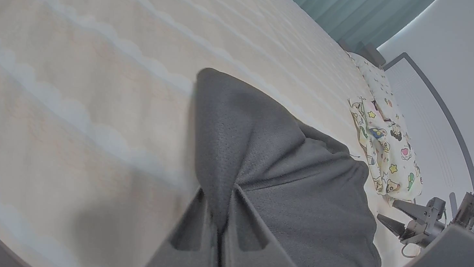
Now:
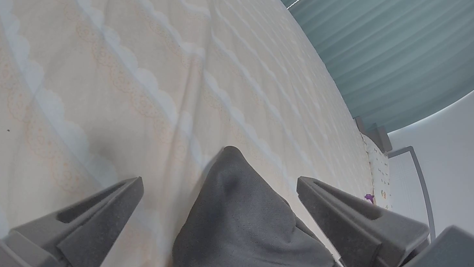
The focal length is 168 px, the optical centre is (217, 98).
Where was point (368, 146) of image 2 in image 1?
[357, 61]
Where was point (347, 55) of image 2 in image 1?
out of view
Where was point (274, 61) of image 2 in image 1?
out of view
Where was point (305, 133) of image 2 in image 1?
out of view
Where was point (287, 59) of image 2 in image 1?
out of view
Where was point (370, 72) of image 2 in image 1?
out of view
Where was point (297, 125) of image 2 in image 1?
out of view
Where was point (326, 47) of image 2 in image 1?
out of view
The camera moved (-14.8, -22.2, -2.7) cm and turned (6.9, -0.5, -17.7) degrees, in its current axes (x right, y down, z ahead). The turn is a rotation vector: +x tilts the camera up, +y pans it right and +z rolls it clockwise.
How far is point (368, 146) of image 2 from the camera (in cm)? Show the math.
Same point in image 1: (357, 61)
Lens distortion: too large to triangulate
Depth by eye ≈ 107.7 cm
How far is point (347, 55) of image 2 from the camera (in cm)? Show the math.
Same point in image 1: out of view, so can't triangulate
Depth by eye ≈ 123.8 cm
